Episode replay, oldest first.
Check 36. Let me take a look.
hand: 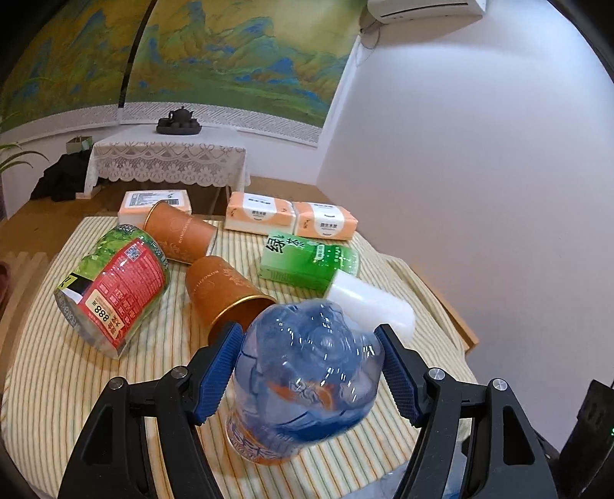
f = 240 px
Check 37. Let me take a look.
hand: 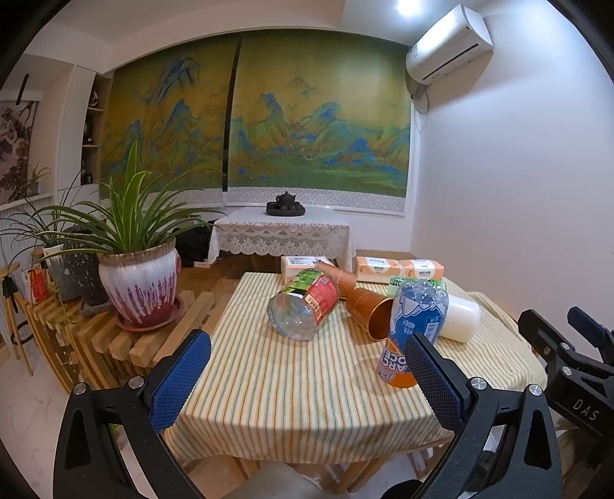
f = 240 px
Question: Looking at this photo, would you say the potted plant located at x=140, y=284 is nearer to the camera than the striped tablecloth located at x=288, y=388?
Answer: Nope.

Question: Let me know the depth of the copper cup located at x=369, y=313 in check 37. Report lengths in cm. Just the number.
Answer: 33.4

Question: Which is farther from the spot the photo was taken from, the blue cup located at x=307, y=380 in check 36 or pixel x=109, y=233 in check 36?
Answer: pixel x=109, y=233 in check 36

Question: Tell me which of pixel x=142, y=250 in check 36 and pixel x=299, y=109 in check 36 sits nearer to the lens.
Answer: pixel x=142, y=250 in check 36

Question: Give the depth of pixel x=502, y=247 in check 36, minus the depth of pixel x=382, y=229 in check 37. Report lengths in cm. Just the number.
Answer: -129.5

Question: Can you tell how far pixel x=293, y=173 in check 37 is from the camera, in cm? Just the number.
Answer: 175.0

